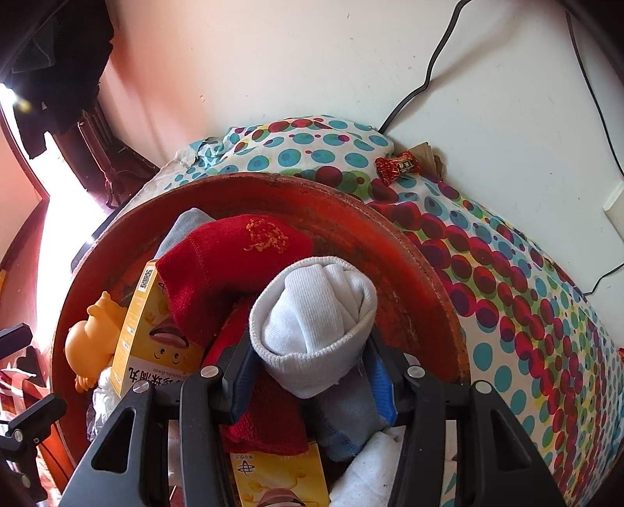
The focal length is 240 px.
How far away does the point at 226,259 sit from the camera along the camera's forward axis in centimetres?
12.1

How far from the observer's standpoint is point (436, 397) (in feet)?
0.199

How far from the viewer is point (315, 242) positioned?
0.665ft

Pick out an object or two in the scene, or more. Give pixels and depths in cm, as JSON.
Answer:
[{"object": "red sock", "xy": [230, 265], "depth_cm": 12.2}, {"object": "dotted cloth", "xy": [507, 273], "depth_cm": 19.2}, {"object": "grey sock", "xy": [343, 421], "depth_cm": 10.2}, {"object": "red wrapped candy", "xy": [398, 168], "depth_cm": 23.3}, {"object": "rolled white sock", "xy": [316, 324], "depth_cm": 8.6}]

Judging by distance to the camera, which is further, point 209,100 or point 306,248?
point 209,100

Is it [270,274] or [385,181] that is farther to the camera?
[385,181]

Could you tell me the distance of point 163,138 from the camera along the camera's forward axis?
2.414ft

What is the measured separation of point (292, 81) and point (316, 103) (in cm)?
5.3

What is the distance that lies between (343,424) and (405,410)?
0.054m

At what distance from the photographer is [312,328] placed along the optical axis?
8.6 centimetres

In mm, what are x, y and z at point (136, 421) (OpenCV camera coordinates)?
(-53, 47, 46)

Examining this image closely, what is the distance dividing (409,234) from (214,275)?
17.3 cm

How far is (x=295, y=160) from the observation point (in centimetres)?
22.7

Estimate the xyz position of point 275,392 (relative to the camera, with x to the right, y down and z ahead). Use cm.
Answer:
(-1.7, 6.0, 10.1)

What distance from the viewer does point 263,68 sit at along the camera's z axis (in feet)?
0.937

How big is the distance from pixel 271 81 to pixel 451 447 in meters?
0.467

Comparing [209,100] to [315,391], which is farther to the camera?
[209,100]

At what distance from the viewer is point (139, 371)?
9.7cm
